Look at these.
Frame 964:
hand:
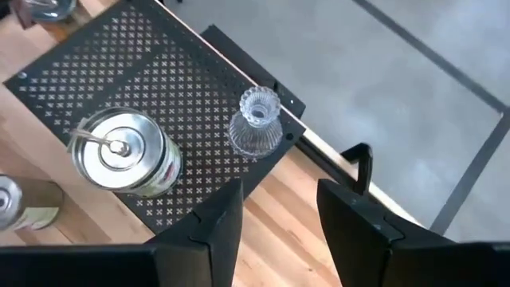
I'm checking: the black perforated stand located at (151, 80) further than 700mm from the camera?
No.
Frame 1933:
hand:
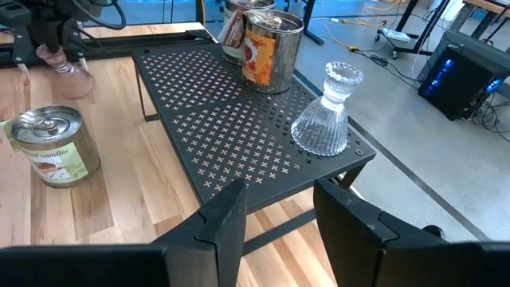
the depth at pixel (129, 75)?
Approx. 576mm.
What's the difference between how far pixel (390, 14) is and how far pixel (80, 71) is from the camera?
Approx. 3504mm.
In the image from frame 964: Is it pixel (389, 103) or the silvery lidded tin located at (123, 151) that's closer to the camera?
The silvery lidded tin located at (123, 151).
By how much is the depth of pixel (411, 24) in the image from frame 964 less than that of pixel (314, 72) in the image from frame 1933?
916mm.
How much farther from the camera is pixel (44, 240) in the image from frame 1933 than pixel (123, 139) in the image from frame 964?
87mm.
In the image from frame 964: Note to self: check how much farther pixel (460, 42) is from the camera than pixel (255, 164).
Approx. 1247mm.
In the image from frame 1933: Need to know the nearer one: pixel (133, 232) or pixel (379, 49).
Pixel (133, 232).
